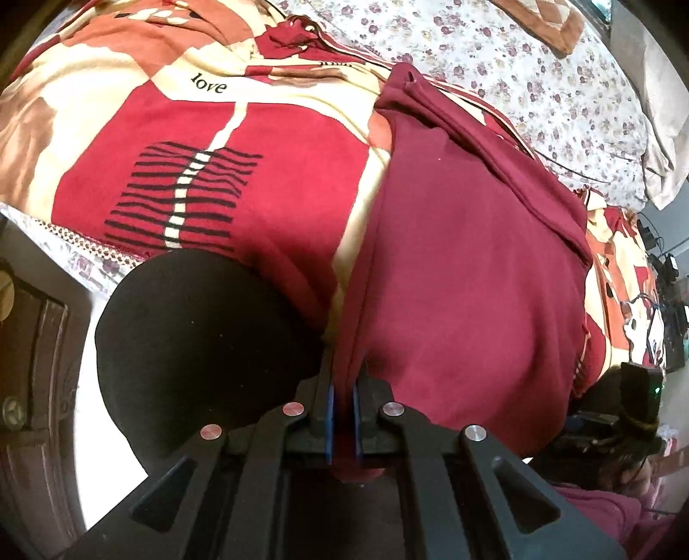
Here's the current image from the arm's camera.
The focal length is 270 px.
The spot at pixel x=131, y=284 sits 11cm from the camera.
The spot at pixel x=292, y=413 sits 8cm from the camera.
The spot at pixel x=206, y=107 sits 18cm from the camera.
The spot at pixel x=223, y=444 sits 6cm from the camera.
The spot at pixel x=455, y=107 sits 27cm from the camera.
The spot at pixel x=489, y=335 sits 18cm from the camera.
